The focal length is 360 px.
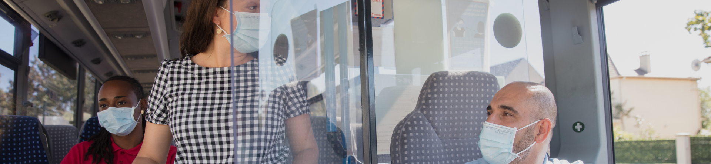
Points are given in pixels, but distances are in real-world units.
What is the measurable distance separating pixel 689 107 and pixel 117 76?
8319 mm

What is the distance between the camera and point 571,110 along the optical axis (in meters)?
2.22

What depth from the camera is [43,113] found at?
448 cm

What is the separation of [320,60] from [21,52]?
14.1 ft

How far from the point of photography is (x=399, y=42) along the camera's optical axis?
1.74 m

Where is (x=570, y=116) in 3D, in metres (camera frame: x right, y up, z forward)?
(1.33, -0.21, 2.23)

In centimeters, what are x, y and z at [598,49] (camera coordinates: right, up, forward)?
(143, 19, 212)

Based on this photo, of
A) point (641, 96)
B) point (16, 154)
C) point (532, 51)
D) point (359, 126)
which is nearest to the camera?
point (359, 126)

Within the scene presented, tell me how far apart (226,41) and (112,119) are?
1683 mm

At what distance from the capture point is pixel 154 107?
1.15 m

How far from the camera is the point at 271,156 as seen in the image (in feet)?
2.94

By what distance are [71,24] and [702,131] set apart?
7816 millimetres

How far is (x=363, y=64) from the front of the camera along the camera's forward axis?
107cm

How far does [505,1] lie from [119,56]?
5754 millimetres

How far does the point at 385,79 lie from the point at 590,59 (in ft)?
4.42

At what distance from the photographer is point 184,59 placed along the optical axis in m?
1.15

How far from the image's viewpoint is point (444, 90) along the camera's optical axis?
1571mm

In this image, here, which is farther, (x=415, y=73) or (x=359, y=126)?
(x=415, y=73)

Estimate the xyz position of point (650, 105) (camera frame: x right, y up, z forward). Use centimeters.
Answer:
(806, -65, 989)

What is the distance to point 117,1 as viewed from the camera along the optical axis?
11.2ft

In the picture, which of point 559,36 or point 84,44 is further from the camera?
point 84,44

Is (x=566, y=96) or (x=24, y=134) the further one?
(x=24, y=134)

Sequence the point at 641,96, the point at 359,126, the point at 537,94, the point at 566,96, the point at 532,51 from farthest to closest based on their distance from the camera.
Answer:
the point at 641,96
the point at 566,96
the point at 532,51
the point at 537,94
the point at 359,126
